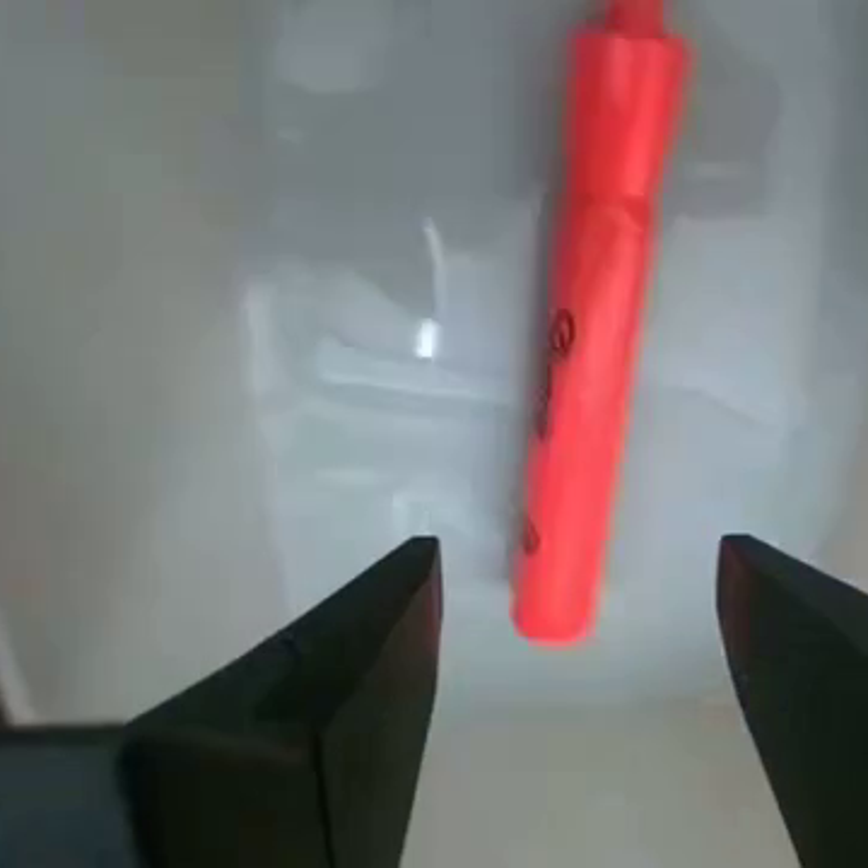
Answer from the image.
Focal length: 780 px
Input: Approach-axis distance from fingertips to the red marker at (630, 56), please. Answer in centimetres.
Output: 3.4 centimetres
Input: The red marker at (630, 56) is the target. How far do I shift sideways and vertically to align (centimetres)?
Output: right: 0.7 centimetres, then up: 7.0 centimetres
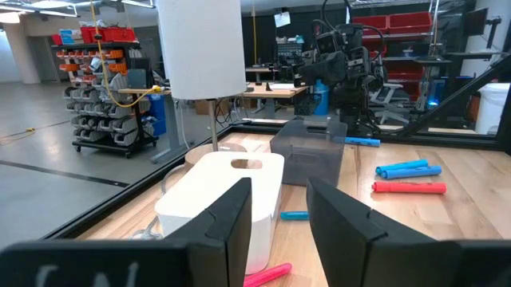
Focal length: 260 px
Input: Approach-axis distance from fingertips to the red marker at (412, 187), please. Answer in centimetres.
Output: 30.5 centimetres
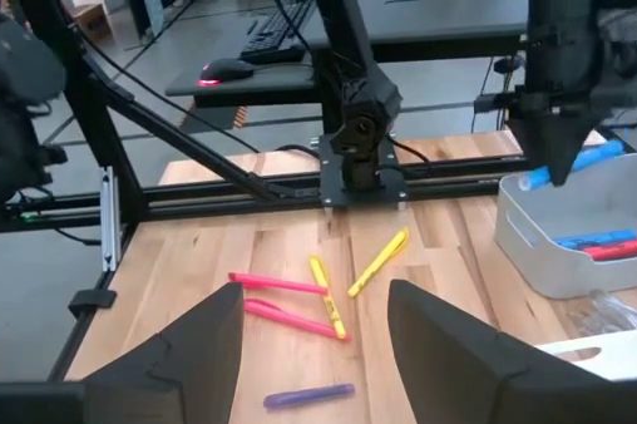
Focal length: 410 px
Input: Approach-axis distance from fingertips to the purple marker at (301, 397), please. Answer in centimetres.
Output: 21.7 centimetres
